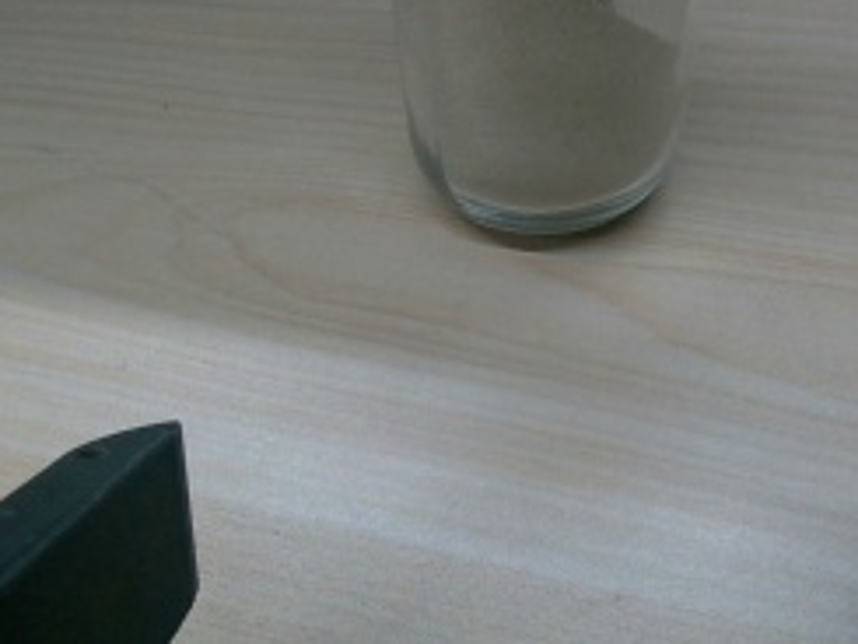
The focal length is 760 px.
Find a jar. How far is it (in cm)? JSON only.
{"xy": [541, 57], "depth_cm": 18.1}
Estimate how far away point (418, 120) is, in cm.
21.2
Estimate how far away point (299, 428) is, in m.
0.19
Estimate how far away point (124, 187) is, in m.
0.24
